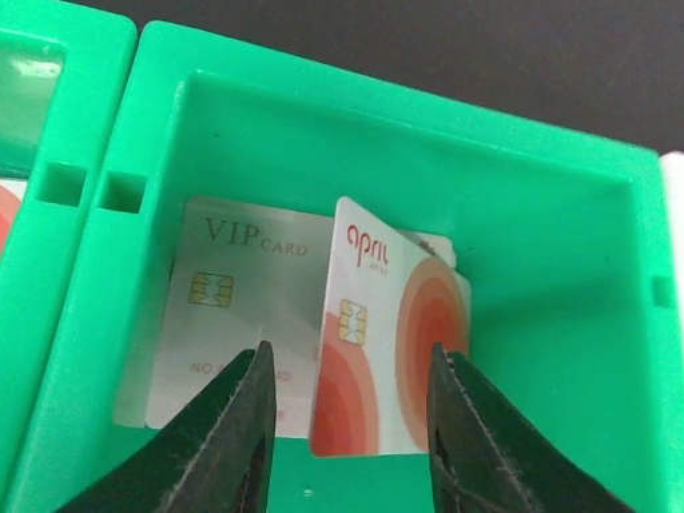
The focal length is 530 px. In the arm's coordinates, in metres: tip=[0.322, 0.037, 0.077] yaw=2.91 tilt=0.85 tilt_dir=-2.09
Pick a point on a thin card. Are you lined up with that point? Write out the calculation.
Thin card: at (396, 299)
Going straight down, the gripper lands at: (333, 379)
Offset right in the picture ≈ 0.021 m
Offset up in the picture ≈ 0.019 m
Picture right, in the arm's axes = (cos(yaw), sin(yaw)) = (cos(2.91), sin(2.91)) = (-0.973, 0.230)
Picture up, in the arm's axes = (-sin(yaw), cos(yaw)) = (-0.230, -0.973)
Move = offset right × picture right + offset up × picture up = 0.021 × (-0.973, 0.230) + 0.019 × (-0.230, -0.973) = (-0.025, -0.014) m
Goal = tip + move = (0.322, 0.037) + (-0.025, -0.014) = (0.297, 0.023) m
Distance to move = √((-0.025)² + (-0.014)²) = 0.029 m
Lined up (within 0.02 m)? 0.029 ≥ 0.02, so no
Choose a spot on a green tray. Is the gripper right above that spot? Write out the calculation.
Green tray: at (551, 213)
Going straight down, the gripper lands at: (333, 379)
Offset right in the picture ≈ 0.061 m
Offset up in the picture ≈ 0.043 m
Picture right, in the arm's axes = (cos(yaw), sin(yaw)) = (cos(2.91), sin(2.91)) = (-0.973, 0.230)
Picture up, in the arm's axes = (-sin(yaw), cos(yaw)) = (-0.230, -0.973)
Move = offset right × picture right + offset up × picture up = 0.061 × (-0.973, 0.230) + 0.043 × (-0.230, -0.973) = (-0.069, -0.028) m
Goal = tip + move = (0.322, 0.037) + (-0.069, -0.028) = (0.253, 0.009) m
Distance to move = √((-0.069)² + (-0.028)²) = 0.074 m
Lined up (within 0.02 m)? 0.074 ≥ 0.02, so no
